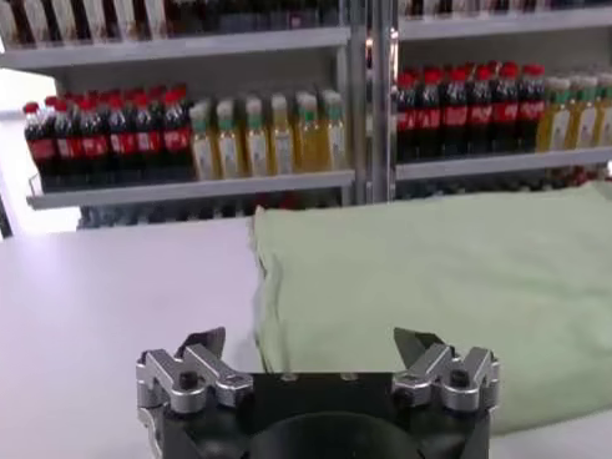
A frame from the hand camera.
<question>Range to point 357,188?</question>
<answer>The depth is 114.3cm.</answer>
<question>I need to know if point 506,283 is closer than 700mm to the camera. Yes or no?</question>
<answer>yes</answer>
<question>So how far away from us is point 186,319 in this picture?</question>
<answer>Maybe 36.6cm.</answer>
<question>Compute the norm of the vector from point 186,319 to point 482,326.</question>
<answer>About 25.5cm.</answer>
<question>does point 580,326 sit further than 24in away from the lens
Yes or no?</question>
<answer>no</answer>
